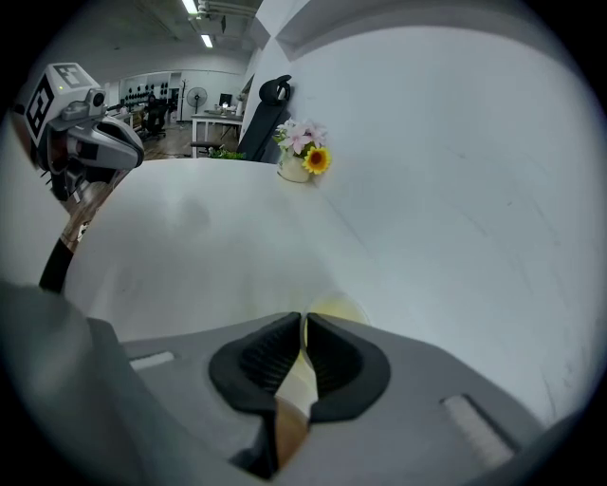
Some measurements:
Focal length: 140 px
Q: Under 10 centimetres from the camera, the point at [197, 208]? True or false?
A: False.
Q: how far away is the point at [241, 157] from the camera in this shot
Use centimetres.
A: Around 78.1 centimetres.
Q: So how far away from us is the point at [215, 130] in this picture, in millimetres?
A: Roughly 2763 millimetres from the viewpoint.
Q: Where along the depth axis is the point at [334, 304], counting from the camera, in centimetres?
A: Around 21.2 centimetres.
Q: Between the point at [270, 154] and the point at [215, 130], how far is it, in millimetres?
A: I get 3647 millimetres.
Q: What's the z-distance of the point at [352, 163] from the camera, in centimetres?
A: About 34.2 centimetres.
